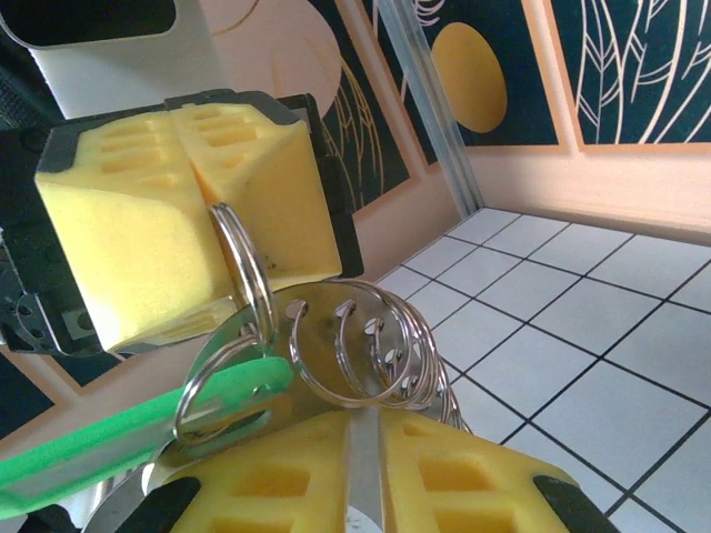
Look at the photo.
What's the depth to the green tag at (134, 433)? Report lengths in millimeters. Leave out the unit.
74
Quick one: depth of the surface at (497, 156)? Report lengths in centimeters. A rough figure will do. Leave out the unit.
75
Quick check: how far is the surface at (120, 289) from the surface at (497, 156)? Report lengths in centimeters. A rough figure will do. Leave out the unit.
76
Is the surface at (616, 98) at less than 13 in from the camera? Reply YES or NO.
NO
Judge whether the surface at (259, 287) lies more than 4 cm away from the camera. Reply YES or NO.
YES
